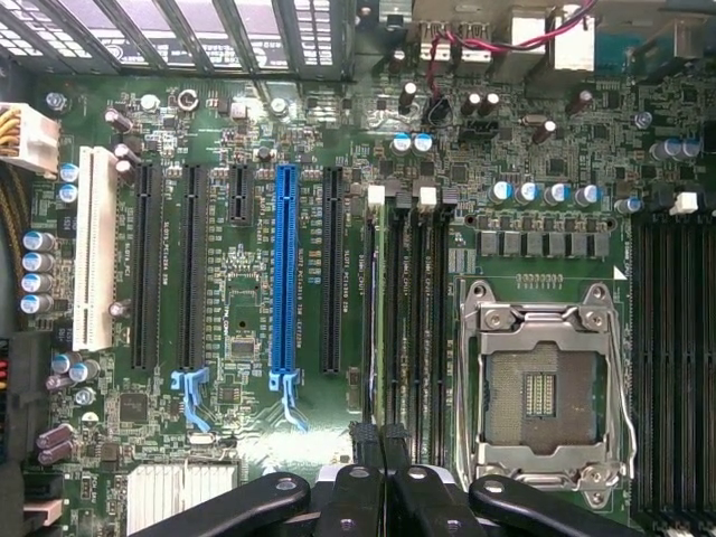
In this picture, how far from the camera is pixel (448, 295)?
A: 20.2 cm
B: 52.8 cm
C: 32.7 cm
A: 20.2 cm
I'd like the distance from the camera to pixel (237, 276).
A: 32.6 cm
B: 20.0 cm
B: 20.0 cm
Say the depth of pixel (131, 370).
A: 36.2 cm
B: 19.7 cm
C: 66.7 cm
B: 19.7 cm
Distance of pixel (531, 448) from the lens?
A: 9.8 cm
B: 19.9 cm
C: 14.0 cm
B: 19.9 cm
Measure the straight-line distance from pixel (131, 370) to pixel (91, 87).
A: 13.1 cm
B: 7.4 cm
A: 13.1 cm
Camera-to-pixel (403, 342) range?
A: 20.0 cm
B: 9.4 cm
A: 20.0 cm
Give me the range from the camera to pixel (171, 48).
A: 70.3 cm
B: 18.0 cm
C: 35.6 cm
B: 18.0 cm
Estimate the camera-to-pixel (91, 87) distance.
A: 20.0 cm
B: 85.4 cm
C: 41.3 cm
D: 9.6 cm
A: 20.0 cm
